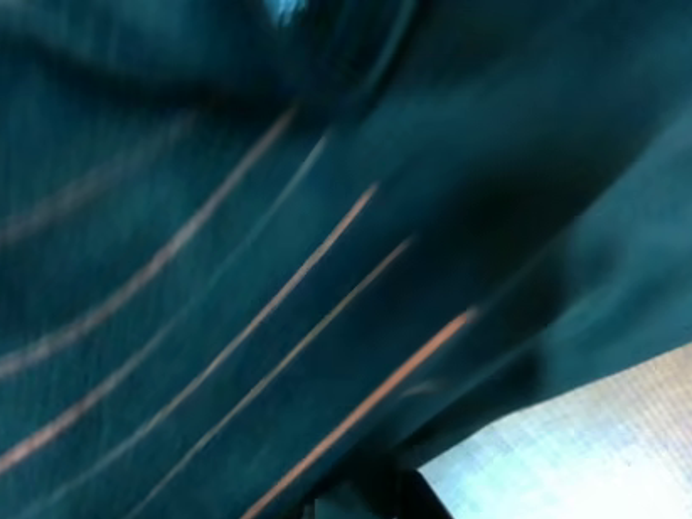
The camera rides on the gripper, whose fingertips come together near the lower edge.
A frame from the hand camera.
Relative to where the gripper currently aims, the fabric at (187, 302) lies 3 centimeters left and 3 centimeters up.
